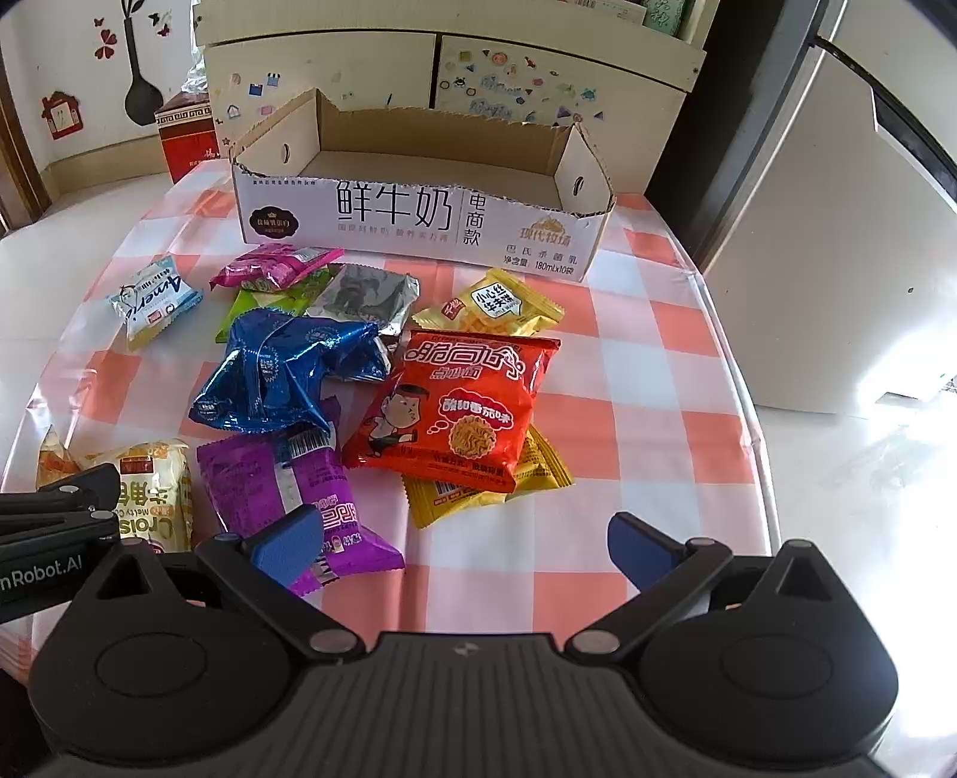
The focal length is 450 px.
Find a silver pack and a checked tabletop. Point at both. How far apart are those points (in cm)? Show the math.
Silver pack: pixel (365, 298), depth ~ 26.8 cm
Checked tabletop: pixel (646, 419), depth ~ 28.2 cm
Difference across the image ~ 19.9 cm
Depth difference = 28.2 - 26.8 = 1.4 cm
Distance = sqrt(difference across the image**2 + depth difference**2) = sqrt(19.9**2 + 1.4**2) = 19.9 cm
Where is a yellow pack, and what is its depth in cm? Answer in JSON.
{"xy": [538, 472], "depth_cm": 22.3}
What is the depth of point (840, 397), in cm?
62.0
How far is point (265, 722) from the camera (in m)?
0.038
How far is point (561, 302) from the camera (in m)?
0.330
